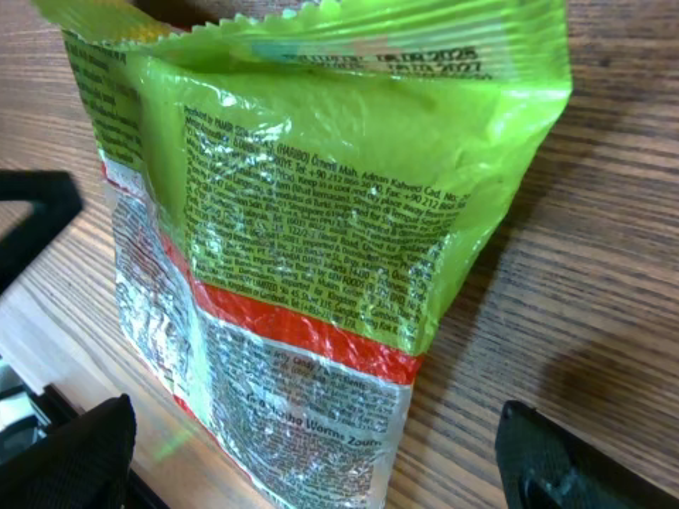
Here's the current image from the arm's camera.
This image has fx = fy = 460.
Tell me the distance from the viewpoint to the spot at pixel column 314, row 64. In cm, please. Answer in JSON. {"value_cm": 8.0}
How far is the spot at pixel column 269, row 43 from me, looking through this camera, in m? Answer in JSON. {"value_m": 0.076}
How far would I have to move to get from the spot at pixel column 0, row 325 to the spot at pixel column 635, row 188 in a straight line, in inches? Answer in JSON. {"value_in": 22.3}
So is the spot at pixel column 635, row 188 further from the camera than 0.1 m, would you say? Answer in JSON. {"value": false}
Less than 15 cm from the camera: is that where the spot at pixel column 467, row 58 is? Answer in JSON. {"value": true}
